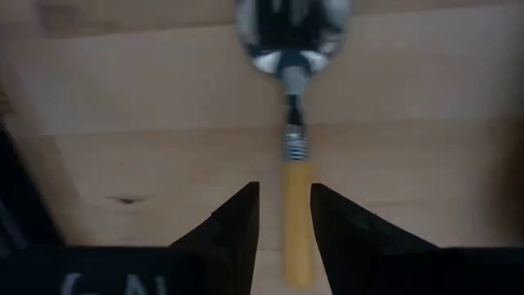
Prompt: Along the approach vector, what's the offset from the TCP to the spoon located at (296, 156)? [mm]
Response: Approx. 36 mm.

